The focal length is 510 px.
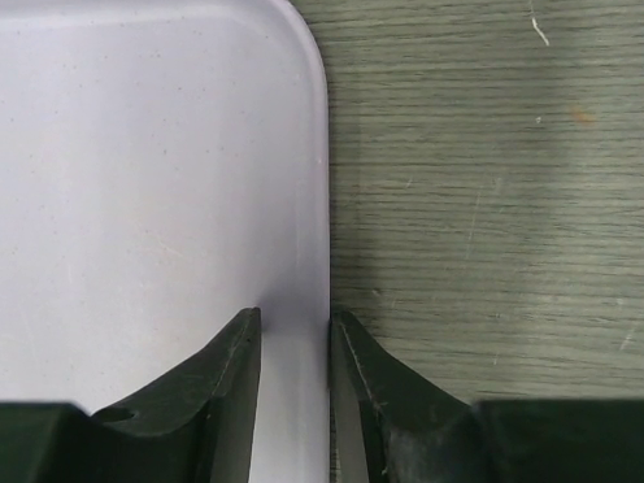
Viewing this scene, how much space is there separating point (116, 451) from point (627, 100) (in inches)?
5.64

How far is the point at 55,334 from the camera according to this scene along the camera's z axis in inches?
6.27

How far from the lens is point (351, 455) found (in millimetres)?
87

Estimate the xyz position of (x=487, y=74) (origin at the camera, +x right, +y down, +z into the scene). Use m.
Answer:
(0.044, -0.044, 0.138)

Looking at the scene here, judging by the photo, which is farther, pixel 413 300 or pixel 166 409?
pixel 413 300

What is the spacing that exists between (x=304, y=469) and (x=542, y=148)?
0.116 metres

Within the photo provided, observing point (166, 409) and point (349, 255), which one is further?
point (349, 255)

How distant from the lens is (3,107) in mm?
153

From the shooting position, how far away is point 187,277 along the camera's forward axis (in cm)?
15.2

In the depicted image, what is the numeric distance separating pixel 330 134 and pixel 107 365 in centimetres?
10.0

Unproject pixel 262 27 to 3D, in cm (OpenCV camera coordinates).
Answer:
(-1.6, -5.9, 14.3)

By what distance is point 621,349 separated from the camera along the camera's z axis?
14.2 centimetres

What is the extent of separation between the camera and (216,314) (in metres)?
0.153

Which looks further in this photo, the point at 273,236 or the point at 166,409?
the point at 273,236

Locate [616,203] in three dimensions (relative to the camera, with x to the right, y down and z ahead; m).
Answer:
(0.078, -0.010, 0.137)

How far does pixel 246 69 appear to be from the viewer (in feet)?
0.472

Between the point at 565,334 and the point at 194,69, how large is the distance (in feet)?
0.421

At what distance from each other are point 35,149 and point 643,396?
0.627ft

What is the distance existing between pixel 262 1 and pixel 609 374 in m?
0.141

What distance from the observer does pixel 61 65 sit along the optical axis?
0.150 metres

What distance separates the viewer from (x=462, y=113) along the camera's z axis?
14.0 centimetres
